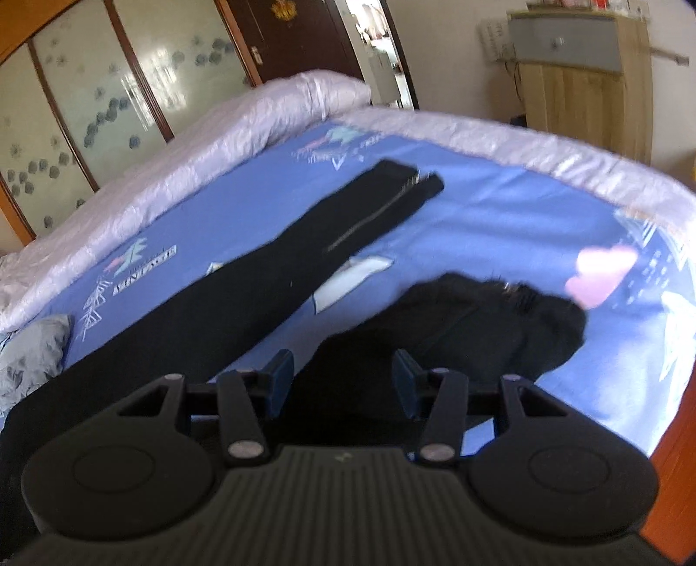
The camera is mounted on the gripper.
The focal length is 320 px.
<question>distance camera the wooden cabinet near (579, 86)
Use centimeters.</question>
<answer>around 60.8 cm</answer>
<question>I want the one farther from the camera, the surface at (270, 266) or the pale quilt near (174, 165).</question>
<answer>the pale quilt near (174, 165)</answer>
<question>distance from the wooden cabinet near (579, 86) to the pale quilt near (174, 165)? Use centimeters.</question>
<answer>around 125.5 cm</answer>
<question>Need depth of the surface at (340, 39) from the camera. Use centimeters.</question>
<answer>around 230.1 cm</answer>
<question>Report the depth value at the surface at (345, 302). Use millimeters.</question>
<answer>around 311 mm</answer>
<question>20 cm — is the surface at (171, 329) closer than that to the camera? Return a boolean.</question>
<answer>false</answer>
